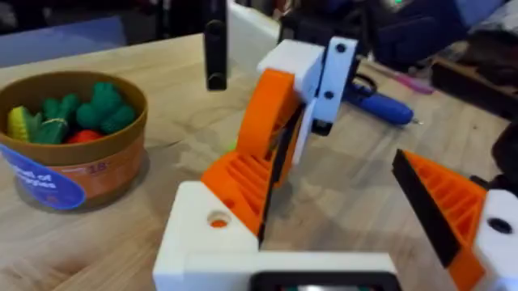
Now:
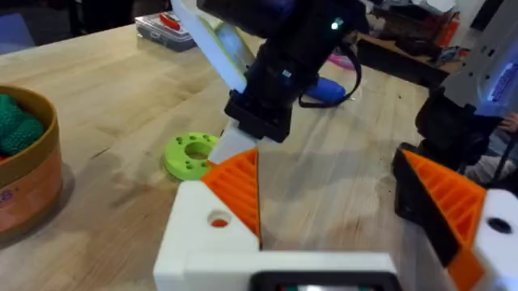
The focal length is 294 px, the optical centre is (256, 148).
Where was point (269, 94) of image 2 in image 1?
moved
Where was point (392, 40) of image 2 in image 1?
[474, 67]
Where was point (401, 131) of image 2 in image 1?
[472, 163]
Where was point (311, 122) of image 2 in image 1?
[372, 142]
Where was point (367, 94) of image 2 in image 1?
[438, 121]
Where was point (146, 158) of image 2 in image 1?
[211, 153]
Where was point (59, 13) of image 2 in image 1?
[148, 18]
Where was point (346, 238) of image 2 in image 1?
[396, 263]
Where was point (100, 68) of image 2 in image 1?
[181, 69]
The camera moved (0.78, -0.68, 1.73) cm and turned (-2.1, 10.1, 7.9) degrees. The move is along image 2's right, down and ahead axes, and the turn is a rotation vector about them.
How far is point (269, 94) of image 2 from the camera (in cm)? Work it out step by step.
Same point in image 1: it moved, so can't triangulate
Estimated depth ≈ 26.7 cm
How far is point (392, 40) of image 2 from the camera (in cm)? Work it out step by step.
Same point in image 1: (474, 67)
Lens distortion: small
Corrected for the turn = (474, 67) rotated by (2.1, -10.1, -7.9) degrees = (392, 41)
Shift in y = 41 - 40 = 1 px, too small to triangulate
Estimated depth ≈ 187.9 cm
